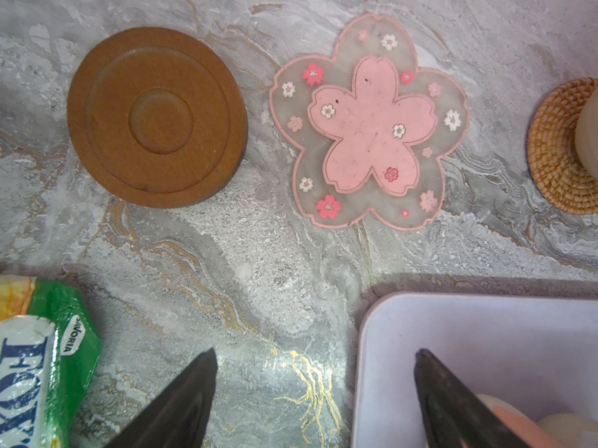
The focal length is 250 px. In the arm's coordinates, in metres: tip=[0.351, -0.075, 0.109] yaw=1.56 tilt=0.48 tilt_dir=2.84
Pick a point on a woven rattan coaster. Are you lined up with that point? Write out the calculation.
Woven rattan coaster: pixel (557, 154)
Going straight down, the gripper lands at: (297, 289)
Offset right in the image: about 0.217 m
Offset up in the image: about 0.098 m
Image right, in the arm's axes = (cos(yaw), sin(yaw)) = (cos(1.56), sin(1.56)) = (0.011, 1.000)
Image up, in the arm's axes = (-sin(yaw), cos(yaw)) = (-1.000, 0.011)
Move = offset right * image right + offset up * image up = 0.217 * (0.011, 1.000) + 0.098 * (-1.000, 0.011) = (-0.096, 0.218) m
Goal = tip + move = (0.351, -0.075) + (-0.096, 0.218) = (0.255, 0.143) m
Distance to move = sqrt((-0.096)^2 + 0.218^2) = 0.238 m
Lined up (within 0.02 m)? 0.238 >= 0.02, so no
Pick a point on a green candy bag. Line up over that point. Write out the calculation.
Green candy bag: pixel (18, 360)
Going straight down, the gripper lands at: (297, 289)
Offset right in the image: about -0.167 m
Offset up in the image: about -0.028 m
Image right, in the arm's axes = (cos(yaw), sin(yaw)) = (cos(1.56), sin(1.56)) = (0.011, 1.000)
Image up, in the arm's axes = (-sin(yaw), cos(yaw)) = (-1.000, 0.011)
Move = offset right * image right + offset up * image up = -0.167 * (0.011, 1.000) + (-0.028) * (-1.000, 0.011) = (0.026, -0.167) m
Goal = tip + move = (0.351, -0.075) + (0.026, -0.167) = (0.377, -0.242) m
Distance to move = sqrt(0.026^2 + (-0.167)^2) = 0.169 m
Already lined up (within 0.02 m)? 0.169 >= 0.02, so no
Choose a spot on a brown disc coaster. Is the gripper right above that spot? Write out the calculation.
Brown disc coaster: pixel (158, 116)
Going straight down, the gripper lands at: (297, 289)
Offset right in the image: about -0.092 m
Offset up in the image: about 0.114 m
Image right, in the arm's axes = (cos(yaw), sin(yaw)) = (cos(1.56), sin(1.56)) = (0.011, 1.000)
Image up, in the arm's axes = (-sin(yaw), cos(yaw)) = (-1.000, 0.011)
Move = offset right * image right + offset up * image up = -0.092 * (0.011, 1.000) + 0.114 * (-1.000, 0.011) = (-0.115, -0.091) m
Goal = tip + move = (0.351, -0.075) + (-0.115, -0.091) = (0.236, -0.166) m
Distance to move = sqrt((-0.115)^2 + (-0.091)^2) = 0.147 m
Lined up (within 0.02 m)? 0.147 >= 0.02, so no
